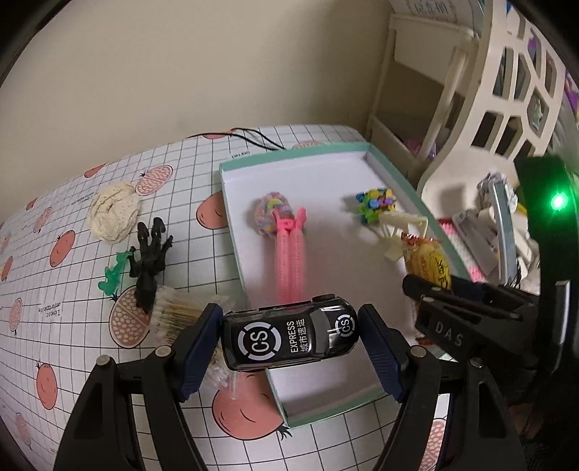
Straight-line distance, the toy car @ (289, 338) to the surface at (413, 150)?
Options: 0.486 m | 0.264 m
0.486 m

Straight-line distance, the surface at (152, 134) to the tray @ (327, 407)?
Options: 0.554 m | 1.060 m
0.554 m

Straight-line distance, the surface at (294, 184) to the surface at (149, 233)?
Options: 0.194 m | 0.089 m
0.194 m

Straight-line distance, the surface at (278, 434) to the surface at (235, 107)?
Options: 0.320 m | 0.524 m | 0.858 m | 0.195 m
0.524 m

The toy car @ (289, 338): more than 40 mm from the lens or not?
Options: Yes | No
Yes

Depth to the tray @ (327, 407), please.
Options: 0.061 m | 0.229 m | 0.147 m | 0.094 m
0.147 m

